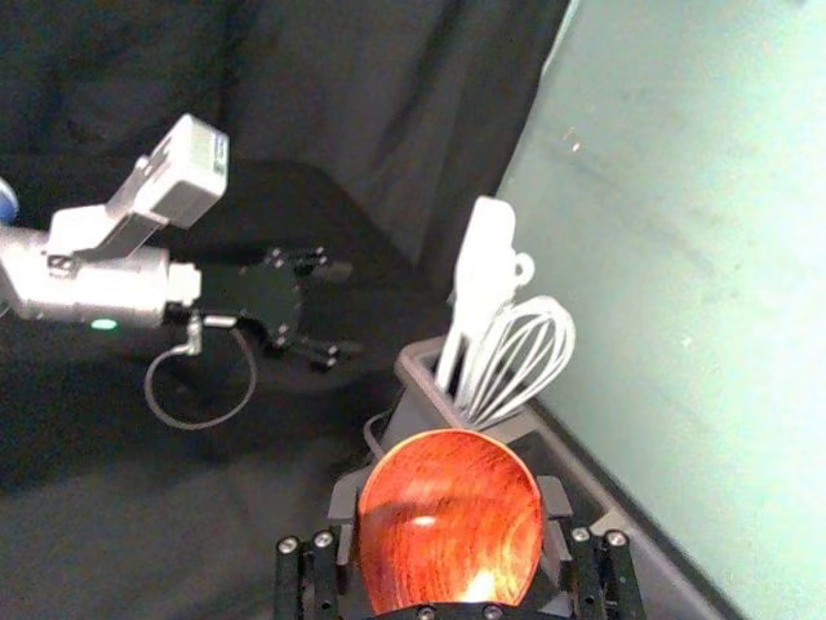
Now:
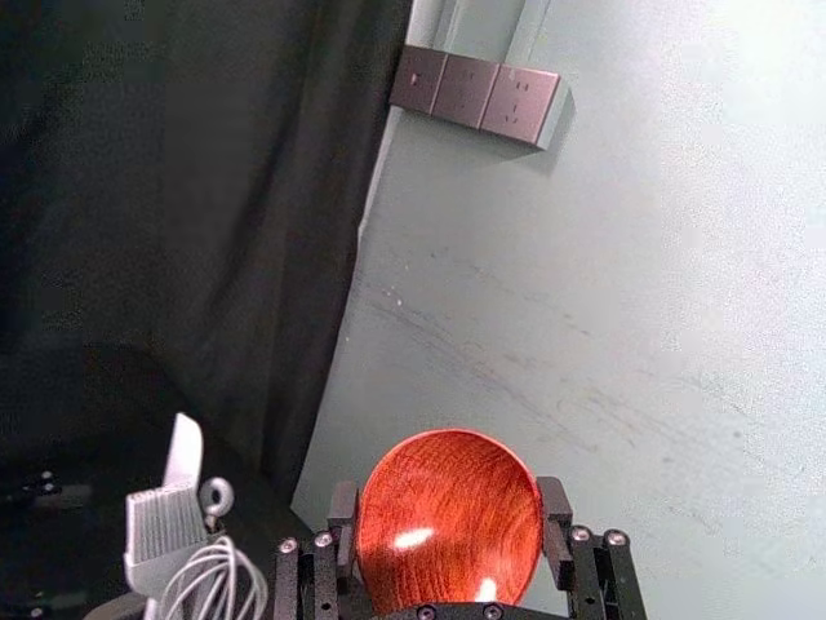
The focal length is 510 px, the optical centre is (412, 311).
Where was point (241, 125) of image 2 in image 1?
out of view
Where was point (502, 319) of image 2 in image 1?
[693, 172]
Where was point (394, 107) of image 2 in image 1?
out of view
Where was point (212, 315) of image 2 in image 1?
[388, 143]
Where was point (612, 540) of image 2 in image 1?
on the gripper
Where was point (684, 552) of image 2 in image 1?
out of view
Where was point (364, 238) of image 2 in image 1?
[549, 74]
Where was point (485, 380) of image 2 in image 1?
[659, 233]
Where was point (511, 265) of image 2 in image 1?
[719, 112]
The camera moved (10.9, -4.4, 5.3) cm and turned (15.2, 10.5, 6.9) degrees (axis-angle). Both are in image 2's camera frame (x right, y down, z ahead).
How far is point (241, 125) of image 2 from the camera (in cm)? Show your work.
In image 1: out of view, so can't triangulate
Estimated depth ~ 73.7 cm
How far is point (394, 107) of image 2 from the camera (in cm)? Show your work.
In image 1: out of view, so can't triangulate
Estimated depth ~ 81.7 cm
